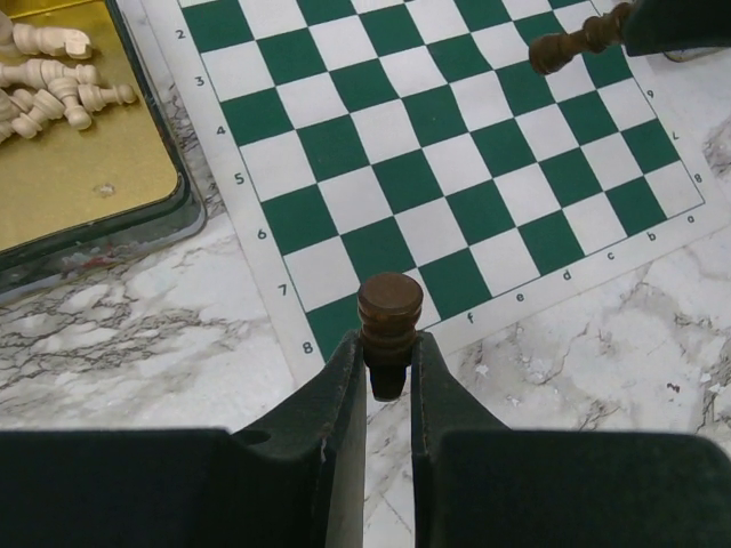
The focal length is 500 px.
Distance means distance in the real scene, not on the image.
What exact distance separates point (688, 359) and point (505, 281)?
137 millimetres

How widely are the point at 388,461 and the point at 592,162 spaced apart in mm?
246

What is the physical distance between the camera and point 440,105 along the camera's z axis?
1.114 ft

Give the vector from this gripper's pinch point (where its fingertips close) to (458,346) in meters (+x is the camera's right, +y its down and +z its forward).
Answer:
(0.049, 0.024, 0.151)

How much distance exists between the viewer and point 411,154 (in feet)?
1.08

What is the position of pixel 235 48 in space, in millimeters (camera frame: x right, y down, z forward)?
(-85, -149, 337)

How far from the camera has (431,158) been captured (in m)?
0.33

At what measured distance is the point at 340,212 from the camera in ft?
1.03

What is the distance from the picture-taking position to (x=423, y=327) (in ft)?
0.99

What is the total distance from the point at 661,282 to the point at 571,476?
0.35 m

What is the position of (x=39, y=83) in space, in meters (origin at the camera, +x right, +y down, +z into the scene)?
(-0.188, -0.110, 0.306)

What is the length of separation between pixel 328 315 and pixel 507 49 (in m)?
0.24

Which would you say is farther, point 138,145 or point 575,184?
point 575,184

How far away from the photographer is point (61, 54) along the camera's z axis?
31.6 centimetres

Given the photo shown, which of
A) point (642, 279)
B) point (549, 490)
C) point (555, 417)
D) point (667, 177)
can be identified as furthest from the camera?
point (667, 177)

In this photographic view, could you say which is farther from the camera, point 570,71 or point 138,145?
point 570,71

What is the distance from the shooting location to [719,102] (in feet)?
1.20

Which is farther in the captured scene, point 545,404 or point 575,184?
point 575,184

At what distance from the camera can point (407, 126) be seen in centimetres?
33.3

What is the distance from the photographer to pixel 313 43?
0.34 m

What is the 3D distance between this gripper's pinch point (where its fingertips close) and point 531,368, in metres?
0.18

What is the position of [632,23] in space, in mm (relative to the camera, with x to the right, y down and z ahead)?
(101, -95, 177)

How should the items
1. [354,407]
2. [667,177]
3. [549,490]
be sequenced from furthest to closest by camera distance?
[667,177], [354,407], [549,490]

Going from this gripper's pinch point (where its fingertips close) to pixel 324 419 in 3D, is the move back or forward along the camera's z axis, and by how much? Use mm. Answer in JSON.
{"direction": "back", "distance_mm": 66}

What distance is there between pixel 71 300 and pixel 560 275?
0.29 meters

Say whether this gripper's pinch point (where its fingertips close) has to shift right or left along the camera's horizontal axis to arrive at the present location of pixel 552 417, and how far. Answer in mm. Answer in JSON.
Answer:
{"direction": "right", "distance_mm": 108}

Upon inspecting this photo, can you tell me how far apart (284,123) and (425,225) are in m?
0.11
